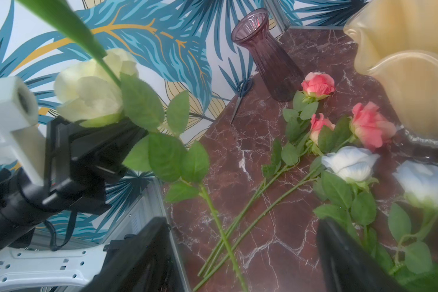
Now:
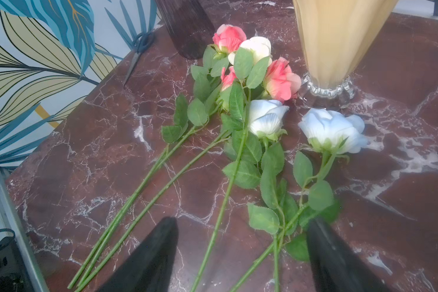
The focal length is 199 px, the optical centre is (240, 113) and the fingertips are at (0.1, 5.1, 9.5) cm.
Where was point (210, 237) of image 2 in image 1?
[301, 268]
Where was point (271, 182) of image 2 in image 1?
[361, 230]
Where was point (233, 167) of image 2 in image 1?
[323, 209]
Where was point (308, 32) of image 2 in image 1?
[394, 98]
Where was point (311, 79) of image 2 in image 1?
[407, 129]
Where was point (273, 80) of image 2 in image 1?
[362, 127]
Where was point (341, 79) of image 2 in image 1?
out of view
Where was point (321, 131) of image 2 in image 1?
[419, 187]
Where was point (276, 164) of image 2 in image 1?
[368, 212]
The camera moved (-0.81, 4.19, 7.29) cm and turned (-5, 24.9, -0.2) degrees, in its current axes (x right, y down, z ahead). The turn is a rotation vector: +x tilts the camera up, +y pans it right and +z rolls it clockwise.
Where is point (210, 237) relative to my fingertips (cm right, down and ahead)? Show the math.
Same point in image 1: (301, 268)
Lens distortion: small
With the camera's turn undone = (301, 268) rotated by (5, -24.9, 0.2) degrees = (211, 237)
Parallax in x = 211 - 210 = 1 px, too small to triangulate
Depth by eye ≈ 28.9 cm
Right of the camera ≈ -4.3 cm
Down from the camera ≈ 16.8 cm
From the fingertips = (right, down, depth) - fingertips = (-4.3, 16.8, 28.9) - (0.1, 5.1, 9.5) = (-4.4, 11.7, 19.4) cm
Between the fingers? no
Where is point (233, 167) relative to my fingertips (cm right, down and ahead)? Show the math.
Same point in image 1: (323, 209)
Lens distortion: small, but non-square pixels can throw off triangulation
Depth by eye ≈ 28.1 cm
Right of the camera ≈ -1.0 cm
Down from the camera ≈ 7.1 cm
From the fingertips = (right, down, depth) - fingertips = (-1.0, 7.1, 28.1) - (0.1, 5.1, 9.5) = (-1.1, 2.0, 18.6) cm
Between the fingers? no
